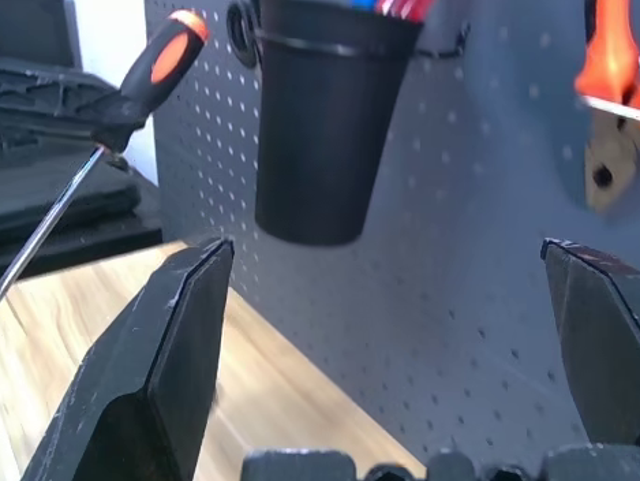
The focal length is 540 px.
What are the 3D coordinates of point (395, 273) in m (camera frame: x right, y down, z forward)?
(0.053, 0.023, 0.378)

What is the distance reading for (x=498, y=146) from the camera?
0.936 ft

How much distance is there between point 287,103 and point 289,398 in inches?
11.00

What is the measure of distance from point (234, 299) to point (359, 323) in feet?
0.659

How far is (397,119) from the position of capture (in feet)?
1.123

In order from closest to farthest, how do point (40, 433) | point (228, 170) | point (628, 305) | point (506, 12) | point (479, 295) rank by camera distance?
point (628, 305), point (506, 12), point (479, 295), point (40, 433), point (228, 170)

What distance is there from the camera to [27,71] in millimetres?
253

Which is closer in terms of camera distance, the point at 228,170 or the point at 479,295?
the point at 479,295

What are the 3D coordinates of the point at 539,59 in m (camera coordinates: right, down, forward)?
(0.107, -0.088, 0.255)

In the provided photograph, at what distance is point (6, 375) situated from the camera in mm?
464

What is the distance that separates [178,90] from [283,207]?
0.390 metres

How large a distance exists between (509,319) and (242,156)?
306 millimetres

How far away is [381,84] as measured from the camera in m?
0.251

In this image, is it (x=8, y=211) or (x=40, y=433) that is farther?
(x=8, y=211)

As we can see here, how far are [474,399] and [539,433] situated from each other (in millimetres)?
46

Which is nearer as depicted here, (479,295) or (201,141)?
(479,295)

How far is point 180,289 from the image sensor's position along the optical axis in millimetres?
99

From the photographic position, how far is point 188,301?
0.321 ft

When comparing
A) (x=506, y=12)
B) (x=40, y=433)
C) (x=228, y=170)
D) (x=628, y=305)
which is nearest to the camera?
(x=628, y=305)

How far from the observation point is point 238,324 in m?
0.545

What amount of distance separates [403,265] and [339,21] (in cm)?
18.4

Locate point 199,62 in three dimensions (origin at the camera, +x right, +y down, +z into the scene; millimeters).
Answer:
(-121, -180, 547)

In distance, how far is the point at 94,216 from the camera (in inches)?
38.27
